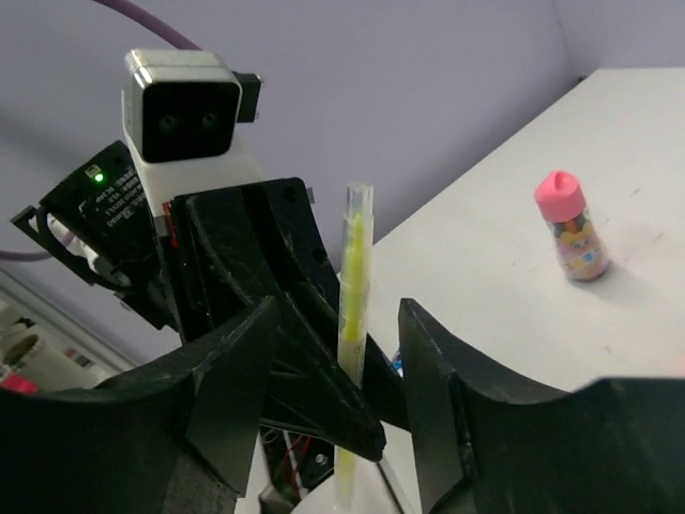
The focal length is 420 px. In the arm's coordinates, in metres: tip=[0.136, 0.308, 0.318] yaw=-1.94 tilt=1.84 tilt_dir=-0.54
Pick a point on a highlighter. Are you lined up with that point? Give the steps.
Highlighter: at (353, 273)
Going straight down, the gripper lands at: (363, 341)
Offset right in the image ≈ 0.015 m (measured parallel to the ground, though from here the point appears left of the landing spot)
Offset up in the image ≈ -0.005 m (measured parallel to the ground, though from here the point appears above the landing spot)
Image right, in the arm's axes = (cos(yaw), sin(yaw)) = (cos(-1.94), sin(-1.94)) = (-0.361, -0.933)
Image up, in the arm's axes = (-sin(yaw), cos(yaw)) = (0.933, -0.361)
Move = offset right * image right + offset up * image up = 0.015 * (-0.361, -0.933) + (-0.005) * (0.933, -0.361) = (-0.010, -0.012) m
Goal = tip + move = (0.136, 0.308) + (-0.010, -0.012) = (0.126, 0.296) m
Distance to move = sqrt((-0.010)^2 + (-0.012)^2) = 0.016 m
Lined up (within 0.02 m)? 0.016 < 0.02, so yes
